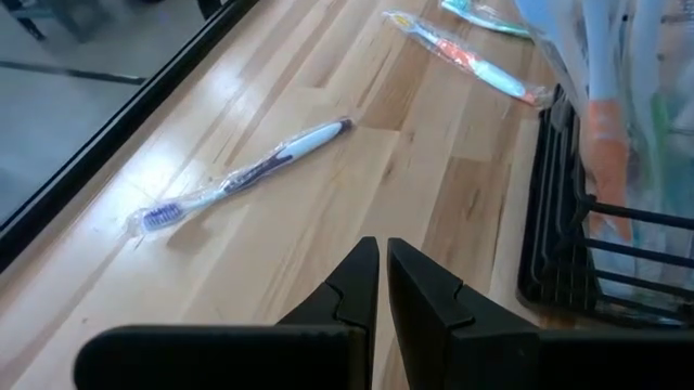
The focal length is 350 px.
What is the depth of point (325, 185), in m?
0.275
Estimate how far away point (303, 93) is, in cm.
35.1
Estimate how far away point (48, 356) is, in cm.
23.5
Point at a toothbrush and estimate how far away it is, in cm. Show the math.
Location: (165, 215)
Opposite edges: (137, 227), (351, 125)
Apparent span = √((351 - 137)² + (227 - 125)²) = 237 px
Actual span ≈ 19.0 cm
Depth = focal length × actual span / apparent span = 350 × 19.0 / 237 = 28.1 cm
